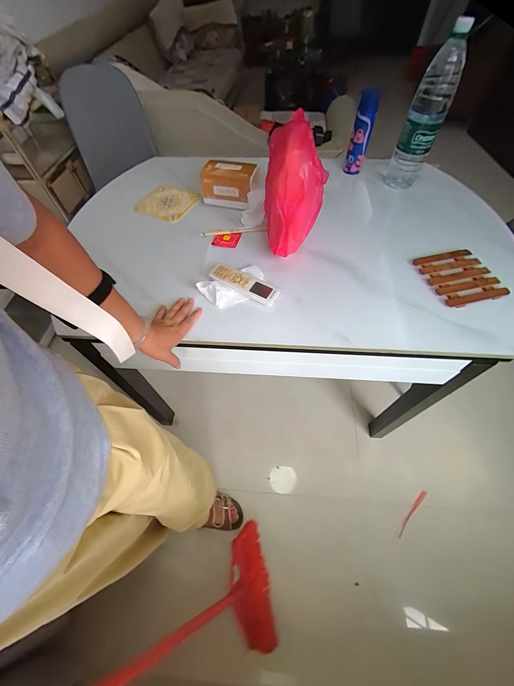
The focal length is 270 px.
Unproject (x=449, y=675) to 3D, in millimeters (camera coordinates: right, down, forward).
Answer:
(565, 976, 787)

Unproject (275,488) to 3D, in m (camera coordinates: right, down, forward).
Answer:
(0.074, 0.581, 1.079)

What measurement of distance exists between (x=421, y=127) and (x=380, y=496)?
1225 millimetres

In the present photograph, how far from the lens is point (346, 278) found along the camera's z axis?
2.003 feet

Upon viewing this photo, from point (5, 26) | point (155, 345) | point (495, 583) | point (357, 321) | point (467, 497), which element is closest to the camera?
point (155, 345)

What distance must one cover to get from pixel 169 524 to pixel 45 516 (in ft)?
2.180

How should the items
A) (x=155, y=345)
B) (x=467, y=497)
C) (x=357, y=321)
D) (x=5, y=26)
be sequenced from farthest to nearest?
(x=5, y=26) → (x=467, y=497) → (x=357, y=321) → (x=155, y=345)

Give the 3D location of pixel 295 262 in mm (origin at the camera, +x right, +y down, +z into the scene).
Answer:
(93, -194, 654)

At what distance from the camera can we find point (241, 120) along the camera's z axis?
1.581 metres

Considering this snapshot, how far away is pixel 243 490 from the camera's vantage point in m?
1.091

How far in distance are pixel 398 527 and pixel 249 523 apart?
1.881ft

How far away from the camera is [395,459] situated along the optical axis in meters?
1.107

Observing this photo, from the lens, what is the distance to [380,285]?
0.601 meters

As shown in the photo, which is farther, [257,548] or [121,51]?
[121,51]

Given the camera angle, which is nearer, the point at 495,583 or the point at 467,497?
the point at 495,583

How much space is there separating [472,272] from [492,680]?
44.50 inches

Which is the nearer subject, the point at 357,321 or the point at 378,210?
the point at 357,321

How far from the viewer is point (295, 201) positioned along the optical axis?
537mm

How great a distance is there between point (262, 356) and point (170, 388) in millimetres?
801

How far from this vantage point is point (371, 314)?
0.559m

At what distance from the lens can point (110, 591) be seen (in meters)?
0.883

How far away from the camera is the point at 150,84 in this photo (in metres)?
1.613

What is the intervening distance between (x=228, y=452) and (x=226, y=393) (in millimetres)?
277
